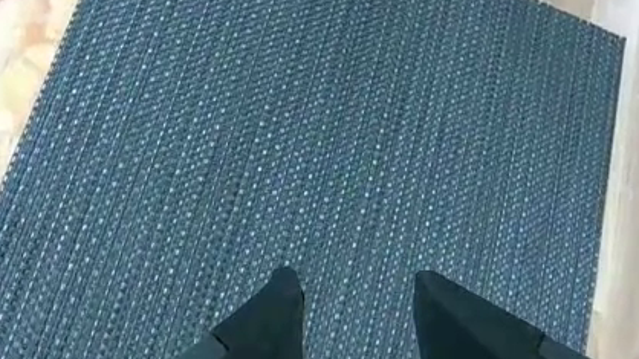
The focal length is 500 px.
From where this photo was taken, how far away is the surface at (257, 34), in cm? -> 30
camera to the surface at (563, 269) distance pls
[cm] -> 32
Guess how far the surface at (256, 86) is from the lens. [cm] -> 29
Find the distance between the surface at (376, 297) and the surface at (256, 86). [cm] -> 14
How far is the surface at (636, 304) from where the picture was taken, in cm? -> 33
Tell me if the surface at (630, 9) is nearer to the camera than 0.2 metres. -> No.
